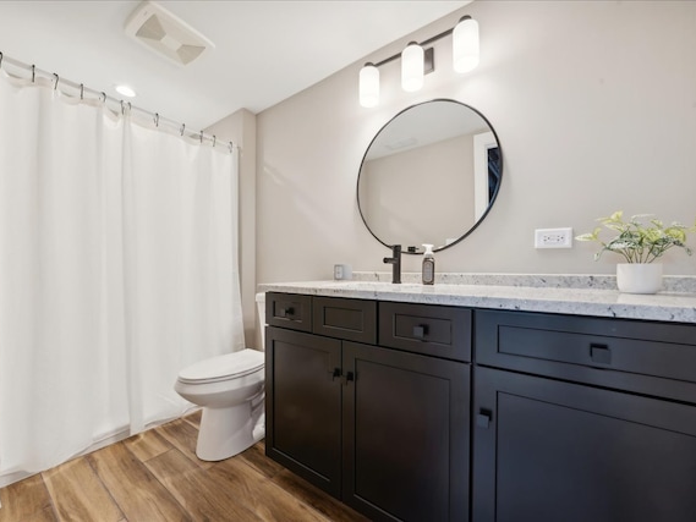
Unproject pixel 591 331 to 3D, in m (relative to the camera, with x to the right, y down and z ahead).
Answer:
(0.61, 0.18, 0.75)

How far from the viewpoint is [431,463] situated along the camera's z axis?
3.24ft

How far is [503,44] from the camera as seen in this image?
54.7 inches

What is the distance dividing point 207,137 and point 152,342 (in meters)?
1.50

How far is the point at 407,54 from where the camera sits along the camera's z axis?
1.53 m

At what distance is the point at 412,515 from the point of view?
40.5 inches

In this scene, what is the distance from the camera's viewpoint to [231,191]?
2409 mm

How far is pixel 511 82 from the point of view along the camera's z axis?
1.37 metres

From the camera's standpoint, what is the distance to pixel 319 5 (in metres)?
1.49

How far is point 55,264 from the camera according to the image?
1577 mm

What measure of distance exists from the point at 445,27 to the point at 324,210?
1.20 metres

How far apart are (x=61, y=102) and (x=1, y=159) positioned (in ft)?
1.35

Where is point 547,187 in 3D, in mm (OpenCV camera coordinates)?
(856, -315, 1280)

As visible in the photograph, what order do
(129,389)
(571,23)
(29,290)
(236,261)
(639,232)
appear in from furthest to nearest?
(236,261) > (129,389) > (29,290) > (571,23) > (639,232)

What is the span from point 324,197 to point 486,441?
5.35ft

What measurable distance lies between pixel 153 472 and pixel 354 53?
2540mm

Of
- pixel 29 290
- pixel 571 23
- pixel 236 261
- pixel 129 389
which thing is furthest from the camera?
pixel 236 261

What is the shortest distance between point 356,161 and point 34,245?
1.75 meters

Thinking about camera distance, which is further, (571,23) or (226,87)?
(226,87)

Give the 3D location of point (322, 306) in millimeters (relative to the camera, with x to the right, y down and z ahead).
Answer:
(-108, 193, 1292)

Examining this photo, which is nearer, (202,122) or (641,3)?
(641,3)

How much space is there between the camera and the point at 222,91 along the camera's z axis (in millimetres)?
2203

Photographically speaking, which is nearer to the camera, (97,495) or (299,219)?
(97,495)
